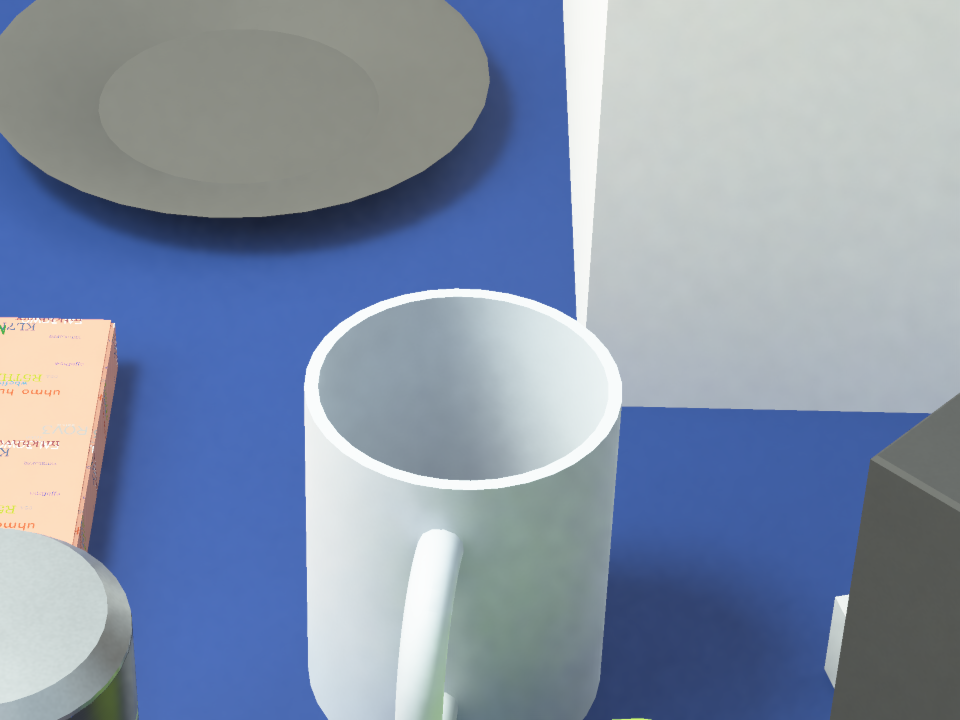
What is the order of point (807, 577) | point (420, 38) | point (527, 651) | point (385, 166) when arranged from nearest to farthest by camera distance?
point (527, 651), point (807, 577), point (385, 166), point (420, 38)

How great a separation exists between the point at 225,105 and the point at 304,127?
27mm

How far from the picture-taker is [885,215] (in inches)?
27.50

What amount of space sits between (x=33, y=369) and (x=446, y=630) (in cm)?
19.2

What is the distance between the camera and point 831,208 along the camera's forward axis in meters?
0.697

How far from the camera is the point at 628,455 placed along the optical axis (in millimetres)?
722

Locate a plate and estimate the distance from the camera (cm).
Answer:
(238, 98), 84.2 cm

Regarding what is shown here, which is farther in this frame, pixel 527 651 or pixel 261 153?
pixel 261 153

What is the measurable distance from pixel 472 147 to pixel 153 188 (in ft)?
0.336

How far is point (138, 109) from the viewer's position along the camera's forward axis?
836 millimetres

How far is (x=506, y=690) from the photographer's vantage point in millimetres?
618

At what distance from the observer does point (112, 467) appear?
0.712 metres

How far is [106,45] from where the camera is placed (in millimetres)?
857

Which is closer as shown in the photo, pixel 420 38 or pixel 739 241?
pixel 739 241

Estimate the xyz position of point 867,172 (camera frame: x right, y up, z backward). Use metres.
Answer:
(0.098, 0.047, -0.690)

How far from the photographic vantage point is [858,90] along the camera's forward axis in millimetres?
675

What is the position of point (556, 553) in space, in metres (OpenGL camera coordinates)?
(0.017, -0.042, -0.599)

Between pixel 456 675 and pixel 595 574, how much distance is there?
3.9 centimetres
